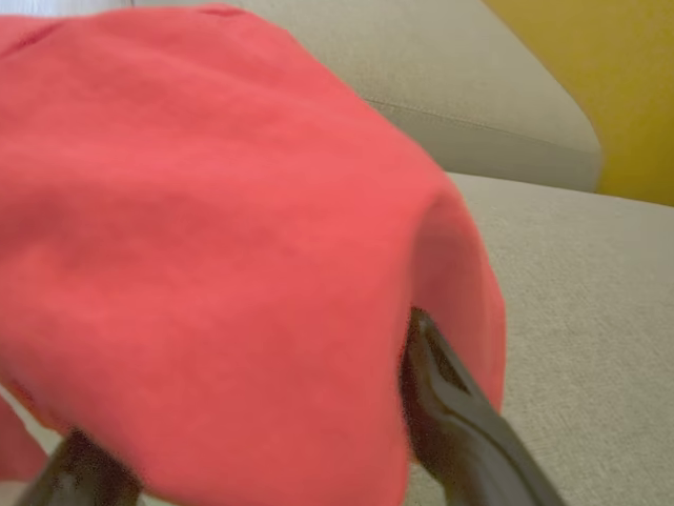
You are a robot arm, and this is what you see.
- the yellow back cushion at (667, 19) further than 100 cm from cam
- No.
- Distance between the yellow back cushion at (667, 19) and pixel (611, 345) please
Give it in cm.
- About 58.1 cm.
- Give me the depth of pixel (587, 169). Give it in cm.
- About 68.8 cm.
